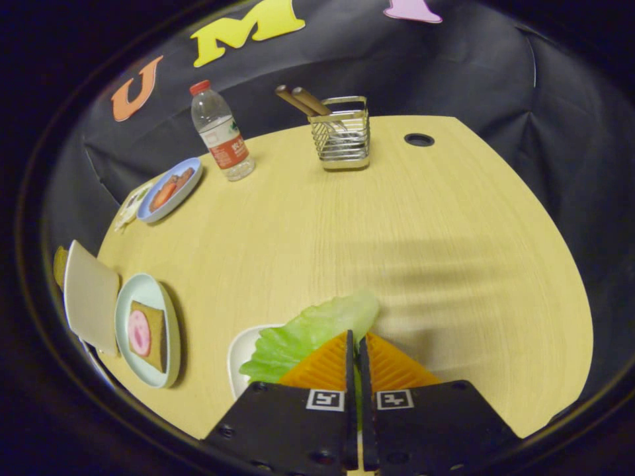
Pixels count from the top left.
<question>Is the spot at pixel (227, 286) more in the foreground than the spot at pixel (364, 90)?
(a) Yes (b) No</question>
<answer>a</answer>
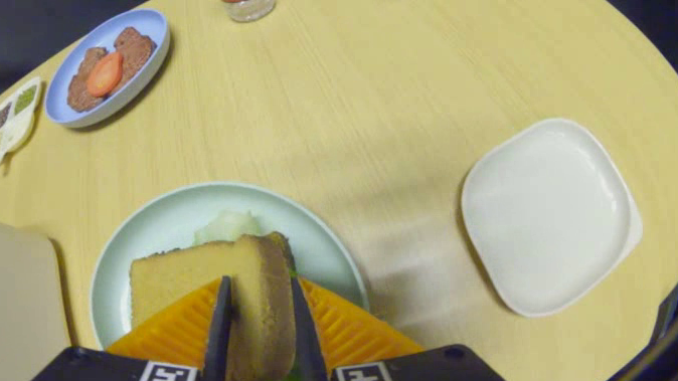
<question>Is the pale green round plate at (146, 238) more in the foreground than the wooden bench at (376, 87)?
(a) Yes (b) No</question>
<answer>a</answer>
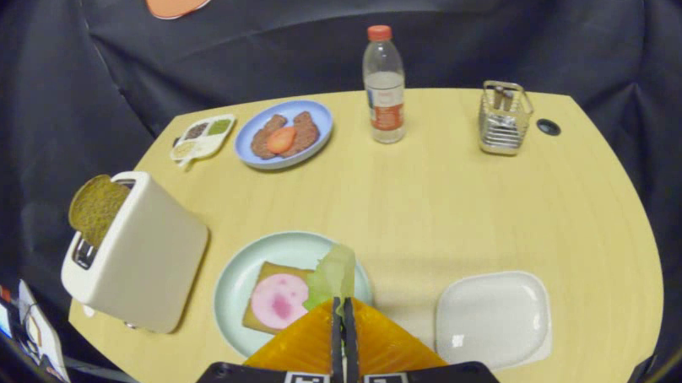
<question>Is the wooden table at (434, 203) more in the foreground than the white square tray at (493, 317)?
(a) No (b) Yes</question>
<answer>a</answer>
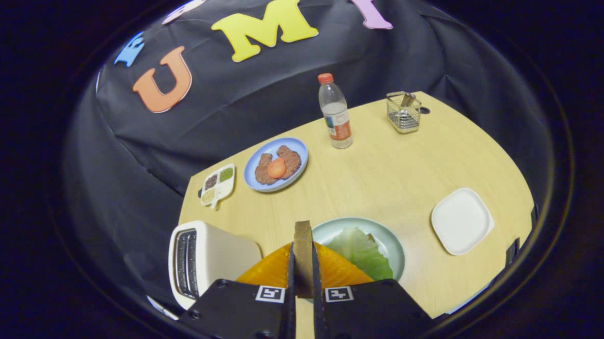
<question>Is the greens at (360, 251) more in the foreground than the spot at pixel (239, 214)?
(a) Yes (b) No</question>
<answer>a</answer>
